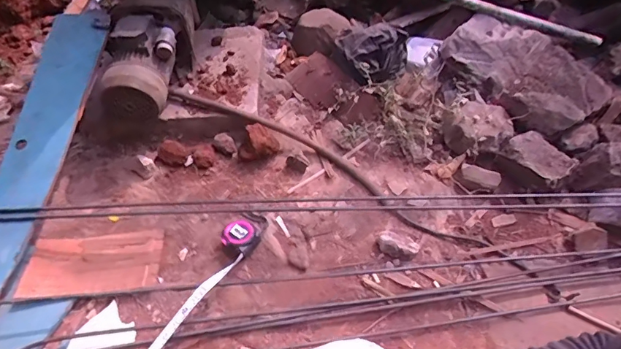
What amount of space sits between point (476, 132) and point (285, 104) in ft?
1.506

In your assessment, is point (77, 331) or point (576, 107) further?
point (576, 107)

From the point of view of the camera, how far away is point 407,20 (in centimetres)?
121.1

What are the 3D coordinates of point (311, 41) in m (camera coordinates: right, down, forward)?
(0.003, -0.353, 1.174)

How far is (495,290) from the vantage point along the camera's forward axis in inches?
32.25

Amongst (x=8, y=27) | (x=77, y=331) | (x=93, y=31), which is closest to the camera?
(x=77, y=331)

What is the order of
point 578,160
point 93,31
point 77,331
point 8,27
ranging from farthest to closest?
point 8,27 > point 93,31 > point 578,160 > point 77,331

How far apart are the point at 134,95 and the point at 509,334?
847mm

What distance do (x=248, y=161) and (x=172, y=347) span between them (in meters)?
0.417

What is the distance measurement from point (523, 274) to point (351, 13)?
0.839 metres

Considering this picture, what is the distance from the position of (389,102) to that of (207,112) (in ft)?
1.411

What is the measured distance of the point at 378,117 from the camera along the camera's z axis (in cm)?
108.4

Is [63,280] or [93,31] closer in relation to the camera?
[63,280]

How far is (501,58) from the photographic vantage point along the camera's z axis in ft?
3.430

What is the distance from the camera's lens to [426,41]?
114.9 centimetres

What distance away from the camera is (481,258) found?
854 mm

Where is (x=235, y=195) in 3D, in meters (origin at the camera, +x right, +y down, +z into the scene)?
(-0.164, 0.046, 0.968)

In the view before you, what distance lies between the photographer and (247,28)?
1207 millimetres

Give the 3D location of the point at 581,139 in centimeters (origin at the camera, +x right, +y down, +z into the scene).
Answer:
(58.0, -7.6, 94.3)

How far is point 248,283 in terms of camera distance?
0.841 meters

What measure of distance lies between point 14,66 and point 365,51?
3.211 ft

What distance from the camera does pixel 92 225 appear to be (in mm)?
939
